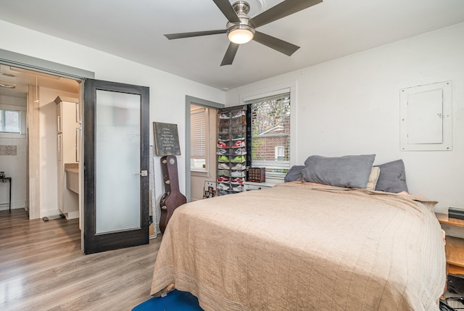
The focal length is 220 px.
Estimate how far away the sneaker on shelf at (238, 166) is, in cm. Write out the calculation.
Endpoints: (231, 167), (245, 167)
Real size: about 27.5 cm
Apparent size = 245 - 231 = 14 px
Distance = focal length * real size / apparent size = 220 * 27.5 / 14 = 432.1 cm
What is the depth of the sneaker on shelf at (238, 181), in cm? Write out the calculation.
Endpoints: (231, 180), (244, 181)
Real size: about 25.7 cm
Apparent size = sqrt((244 - 231)^2 + (181 - 180)^2) = 13 px
Distance = focal length * real size / apparent size = 220 * 25.7 / 13 = 434.9 cm
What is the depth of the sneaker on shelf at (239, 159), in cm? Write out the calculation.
Endpoints: (231, 159), (245, 159)
Real size: about 27.8 cm
Apparent size = 245 - 231 = 14 px
Distance = focal length * real size / apparent size = 220 * 27.8 / 14 = 436.9 cm
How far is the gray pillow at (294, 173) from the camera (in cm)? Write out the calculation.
Endpoints: (284, 181), (304, 165)
Real size: about 36.7 cm
Apparent size = sqrt((304 - 284)^2 + (181 - 165)^2) = 26 px
Distance = focal length * real size / apparent size = 220 * 36.7 / 26 = 310.5 cm
